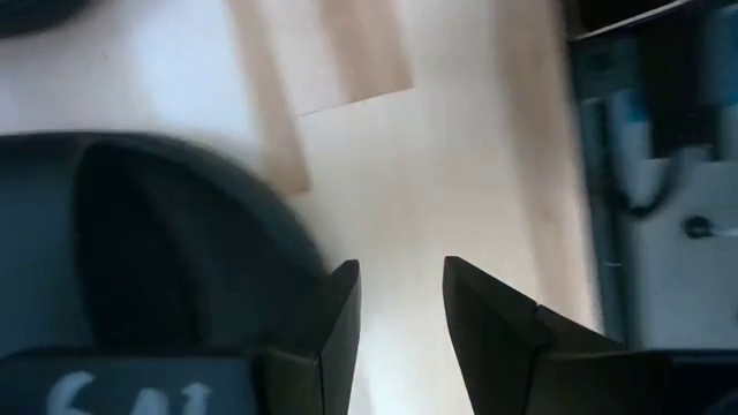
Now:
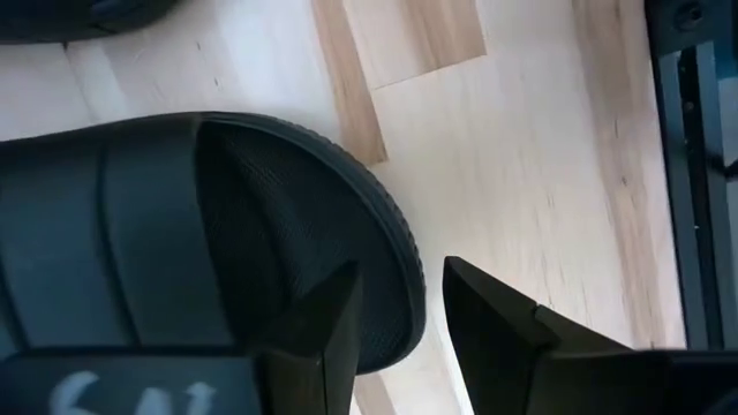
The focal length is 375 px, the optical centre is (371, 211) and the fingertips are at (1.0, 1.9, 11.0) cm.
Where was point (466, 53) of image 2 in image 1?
[393, 85]
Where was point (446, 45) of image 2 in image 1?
[373, 76]
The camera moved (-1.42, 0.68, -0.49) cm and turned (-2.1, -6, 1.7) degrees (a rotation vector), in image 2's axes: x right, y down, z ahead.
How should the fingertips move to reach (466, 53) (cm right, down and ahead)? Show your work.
In image 1: (393, 85)
Lens distortion: small
With the camera's turn undone = (393, 85) rotated by (2.1, 6, -1.7) degrees = (429, 67)
Parallax in x = 429 - 466 = -37 px
Pixels from centre = 429 - 371 = 58 px
Depth = (focal length * move right - pixels from centre * move ahead) / parallax = (375 * (-1.42) - 58 * (-0.49)) / (-37) = (-532.5 - (-28.42)) / (-37) = -504.08 / (-37) = 13.6 cm
Right of the camera = (x - centre x) * depth / focal length = (466 - 371) * 13.6 / 375 = 3.4 cm
Down from the camera = (y - centre y) * depth / focal length = (53 - 211) * 13.6 / 375 = -5.7 cm
From the fingertips = (right, down, depth) - fingertips = (3.4, -5.7, 13.6) - (1.0, 1.9, 11.0) = (2.4, -7.6, 2.6) cm
If I closed now, would that point be between the fingertips? no
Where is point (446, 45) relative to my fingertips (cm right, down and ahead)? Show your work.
In image 1: (373, 76)
Lens distortion: small
With the camera's turn undone = (373, 76) rotated by (2.1, 6, -1.7) degrees = (408, 59)
Parallax in x = 408 - 446 = -38 px
Pixels from centre = 408 - 371 = 37 px
Depth = (focal length * move right - pixels from centre * move ahead) / parallax = (375 * (-1.42) - 37 * (-0.49)) / (-38) = (-532.5 - (-18.13)) / (-38) = -514.37 / (-38) = 13.5 cm
Right of the camera = (x - centre x) * depth / focal length = (446 - 371) * 13.5 / 375 = 2.7 cm
Down from the camera = (y - centre y) * depth / focal length = (45 - 211) * 13.5 / 375 = -6.0 cm
From the fingertips = (right, down, depth) - fingertips = (2.7, -6.0, 13.5) - (1.0, 1.9, 11.0) = (1.7, -7.9, 2.5) cm
If I closed now, would that point be between the fingertips? no
